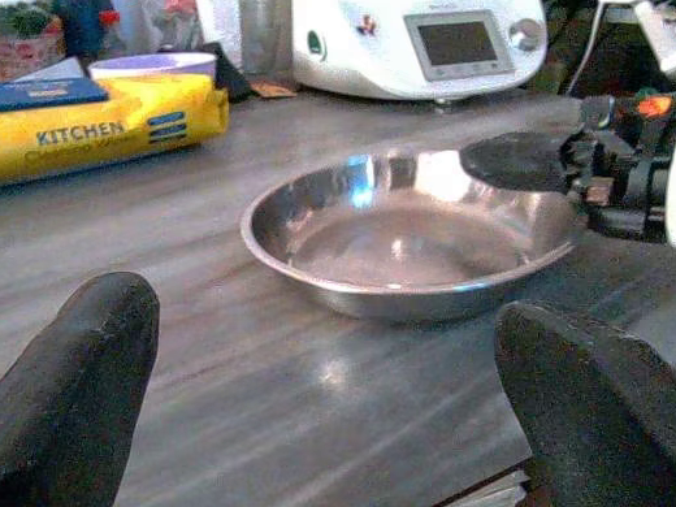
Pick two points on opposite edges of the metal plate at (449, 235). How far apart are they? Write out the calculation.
Physical size ≈ 14.9 cm
Opposite edges: (248, 247), (584, 227)
Apparent size = sqrt((584 - 248)^2 + (247 - 227)^2) = 337 px
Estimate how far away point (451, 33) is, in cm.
56.6
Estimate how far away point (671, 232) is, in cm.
21.0
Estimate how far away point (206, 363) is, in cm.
20.1
